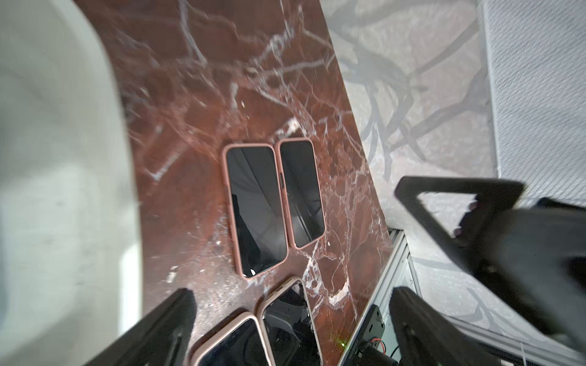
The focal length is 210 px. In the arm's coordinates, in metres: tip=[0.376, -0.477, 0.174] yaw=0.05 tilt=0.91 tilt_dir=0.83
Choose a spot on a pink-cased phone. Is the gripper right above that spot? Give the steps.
Pink-cased phone: at (291, 139)
Where the gripper would land: (189, 250)
Gap right in the picture ~ 0.135 m
Gap up in the picture ~ 0.136 m
Picture right, in the arm's axes = (cos(yaw), sin(yaw)) = (cos(0.05), sin(0.05)) = (0.999, 0.050)
Picture up, in the arm's axes = (-sin(yaw), cos(yaw)) = (-0.050, 0.999)
Move = gap right * picture right + gap up * picture up = 0.135 * (0.999, 0.050) + 0.136 * (-0.050, 0.999) = (0.128, 0.143) m
Goal = tip + move = (0.376, -0.477) + (0.128, 0.143) = (0.504, -0.334) m
Length of the move = sqrt(0.128**2 + 0.143**2) = 0.192 m
Lined up (within 0.02 m)? 0.192 >= 0.02, so no
